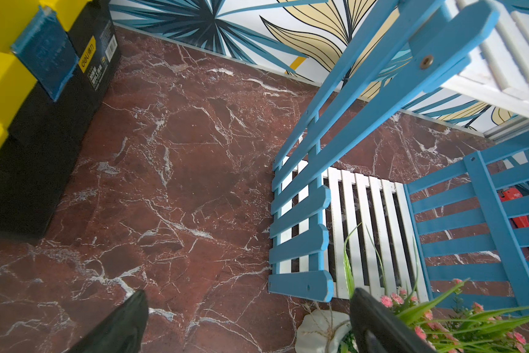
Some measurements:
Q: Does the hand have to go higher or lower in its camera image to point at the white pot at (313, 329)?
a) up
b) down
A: b
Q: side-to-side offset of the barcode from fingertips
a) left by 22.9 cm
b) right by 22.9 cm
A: a
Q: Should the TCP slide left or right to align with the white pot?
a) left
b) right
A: b
